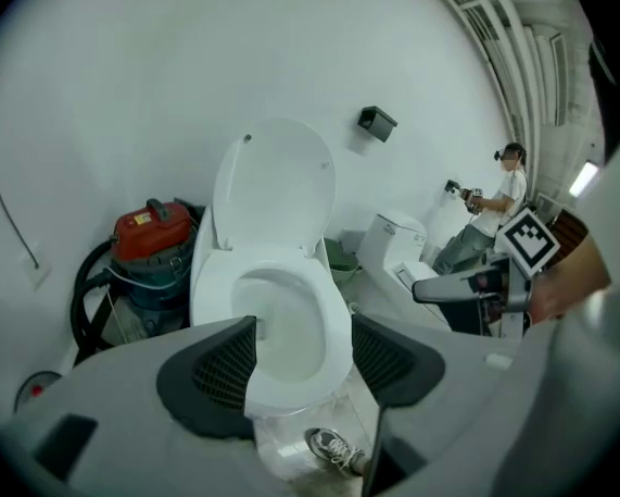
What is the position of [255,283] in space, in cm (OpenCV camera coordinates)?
(-17.4, 11.3, 50.9)

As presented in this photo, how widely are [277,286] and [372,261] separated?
23.18 inches

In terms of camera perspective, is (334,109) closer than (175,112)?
No

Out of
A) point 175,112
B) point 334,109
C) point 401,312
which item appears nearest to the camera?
point 175,112

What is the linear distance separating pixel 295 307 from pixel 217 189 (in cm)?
42.9

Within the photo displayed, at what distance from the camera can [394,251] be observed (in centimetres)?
85.5

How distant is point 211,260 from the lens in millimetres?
380

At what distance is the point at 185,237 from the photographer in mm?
491

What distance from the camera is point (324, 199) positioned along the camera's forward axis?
20.85 inches

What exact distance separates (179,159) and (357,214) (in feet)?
3.490

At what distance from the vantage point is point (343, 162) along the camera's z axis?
2.724 ft

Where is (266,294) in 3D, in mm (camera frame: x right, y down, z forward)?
(-147, 157, 543)

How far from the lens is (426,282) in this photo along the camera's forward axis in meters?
0.182

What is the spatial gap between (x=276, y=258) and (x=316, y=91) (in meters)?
0.772

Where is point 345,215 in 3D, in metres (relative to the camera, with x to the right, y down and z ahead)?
(0.235, -0.212, 1.046)

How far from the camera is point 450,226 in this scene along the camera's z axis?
1.646m

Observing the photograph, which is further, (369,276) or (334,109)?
(369,276)

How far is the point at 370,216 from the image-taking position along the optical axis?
3.685ft

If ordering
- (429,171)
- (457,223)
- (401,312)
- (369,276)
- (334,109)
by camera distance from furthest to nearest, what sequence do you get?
(457,223) → (429,171) → (369,276) → (401,312) → (334,109)

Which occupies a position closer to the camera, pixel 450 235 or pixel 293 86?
pixel 293 86

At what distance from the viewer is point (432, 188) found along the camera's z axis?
1.177 m

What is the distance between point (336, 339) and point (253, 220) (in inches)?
15.33

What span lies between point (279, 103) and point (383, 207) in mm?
928
